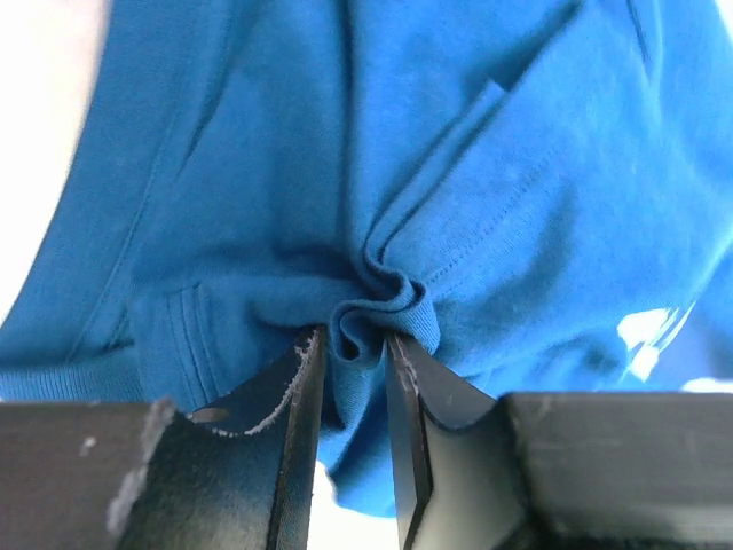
Operator: depth of the spot at pixel 646,160
Report lengths in mm. No need to be exact. Answer in a sentence.
Robot: The camera sees the spot at pixel 646,160 at a depth of 169 mm.
Operator: Camera distance of the spot at pixel 315,79, in mm? No need to be exact. Answer in a sentence.
Robot: In this image, the depth of the spot at pixel 315,79 is roughly 131 mm.
Operator: Measure the spot at pixel 562,143 to the spot at pixel 39,94, straight line. Report lengths in mm. No need to be exact. Answer in a sentence.
Robot: Between the spot at pixel 562,143 and the spot at pixel 39,94, the distance is 156 mm.
Operator: Estimate the camera's range to the spot at pixel 514,88. Report lengths in mm. No need to be exact. Answer in a sentence.
Robot: The camera sees the spot at pixel 514,88 at a depth of 147 mm.
